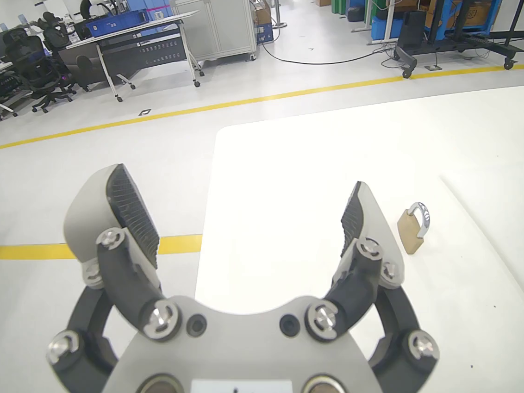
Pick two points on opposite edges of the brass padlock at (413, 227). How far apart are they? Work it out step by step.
Actual size ≈ 3.8 cm
Endpoints: (397, 221), (426, 232)
Apparent size = √((426 - 397)² + (232 - 221)²) = 31 px
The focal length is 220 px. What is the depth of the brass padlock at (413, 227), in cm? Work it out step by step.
Distance from the camera = focal length · actual size / apparent size = 220 · 3.8 / 31 = 27.0 cm
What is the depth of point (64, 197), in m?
1.623
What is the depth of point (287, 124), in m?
0.497
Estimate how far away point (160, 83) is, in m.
2.982
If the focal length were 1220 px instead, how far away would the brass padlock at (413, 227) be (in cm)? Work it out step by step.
Distance from the camera = focal length · actual size / apparent size = 1220 · 3.8 / 31 = 149.5 cm
